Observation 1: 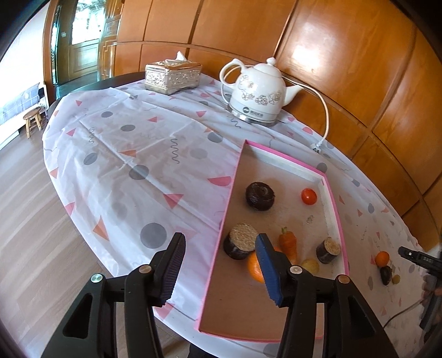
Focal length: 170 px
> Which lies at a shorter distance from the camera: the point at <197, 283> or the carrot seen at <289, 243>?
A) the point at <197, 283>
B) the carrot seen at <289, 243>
A) the point at <197, 283>
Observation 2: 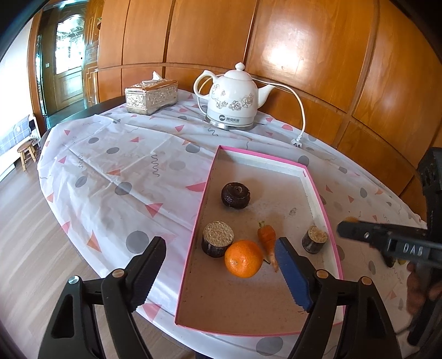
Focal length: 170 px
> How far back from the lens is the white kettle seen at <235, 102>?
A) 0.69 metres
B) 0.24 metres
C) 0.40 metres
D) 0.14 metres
C) 0.40 metres
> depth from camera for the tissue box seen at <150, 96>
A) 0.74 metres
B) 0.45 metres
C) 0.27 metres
B) 0.45 metres
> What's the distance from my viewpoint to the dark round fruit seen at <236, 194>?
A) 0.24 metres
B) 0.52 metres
A) 0.24 metres
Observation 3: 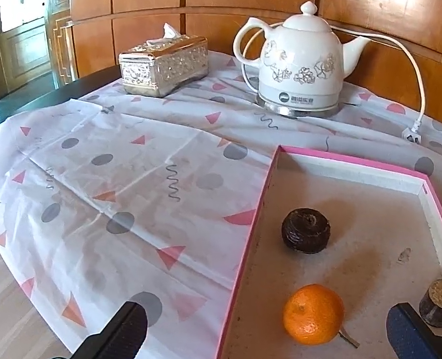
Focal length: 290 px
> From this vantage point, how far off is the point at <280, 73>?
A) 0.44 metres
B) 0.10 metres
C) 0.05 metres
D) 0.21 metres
A) 0.44 metres
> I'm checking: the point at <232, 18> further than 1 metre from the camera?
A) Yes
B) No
B) No
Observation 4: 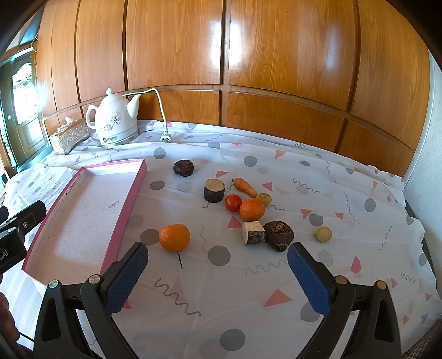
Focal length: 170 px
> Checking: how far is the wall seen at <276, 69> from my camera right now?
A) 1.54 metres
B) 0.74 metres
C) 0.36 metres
C) 0.36 metres
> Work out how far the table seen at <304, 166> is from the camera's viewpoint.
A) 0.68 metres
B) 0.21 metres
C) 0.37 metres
C) 0.37 metres
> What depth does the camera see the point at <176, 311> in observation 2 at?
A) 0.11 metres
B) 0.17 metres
A) 0.11 metres
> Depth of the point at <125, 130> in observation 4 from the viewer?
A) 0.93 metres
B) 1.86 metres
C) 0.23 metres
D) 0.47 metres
D) 0.47 metres
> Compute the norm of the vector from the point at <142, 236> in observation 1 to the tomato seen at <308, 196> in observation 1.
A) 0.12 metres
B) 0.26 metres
B) 0.26 metres
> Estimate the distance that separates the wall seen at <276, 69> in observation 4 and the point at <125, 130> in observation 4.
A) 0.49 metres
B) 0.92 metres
A) 0.49 metres
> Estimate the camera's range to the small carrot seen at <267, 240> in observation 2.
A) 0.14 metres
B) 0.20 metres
B) 0.20 metres
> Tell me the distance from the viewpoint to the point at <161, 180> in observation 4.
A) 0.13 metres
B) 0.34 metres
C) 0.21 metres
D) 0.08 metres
B) 0.34 metres
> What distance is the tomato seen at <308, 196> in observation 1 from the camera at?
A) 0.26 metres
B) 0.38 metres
A) 0.26 metres
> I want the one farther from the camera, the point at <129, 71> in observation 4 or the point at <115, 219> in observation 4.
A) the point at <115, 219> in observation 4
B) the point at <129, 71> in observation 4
B) the point at <129, 71> in observation 4
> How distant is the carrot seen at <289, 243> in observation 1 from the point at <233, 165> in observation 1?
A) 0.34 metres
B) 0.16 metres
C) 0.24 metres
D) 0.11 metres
B) 0.16 metres
